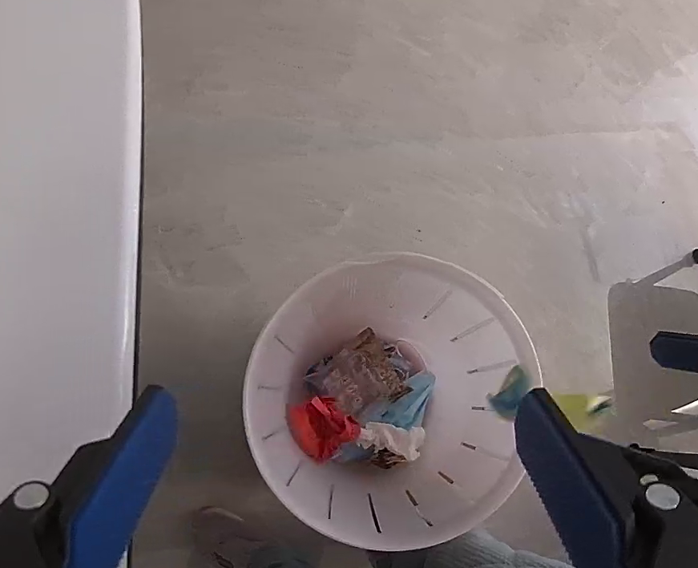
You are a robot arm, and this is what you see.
Prompt: Which sits closer to the camera, the red crumpled wrapper seen at 321,428 or the spot at pixel 315,515, in this frame?
Response: The spot at pixel 315,515.

Prompt: how far away is the white slotted trash bin seen at 466,310 from the camera in this shot
Roughly is fine.
Response: About 46 centimetres.

Prompt: Which one is more in the foreground, the spot at pixel 563,117 or the spot at pixel 525,540?
Response: The spot at pixel 525,540.

Prompt: Tell me if the spot at pixel 417,139 is beyond 200 centimetres from the camera.
Response: No.

Prompt: Looking at this photo, what's the depth of the spot at pixel 662,201? Roughly is fine.
Response: About 109 centimetres.

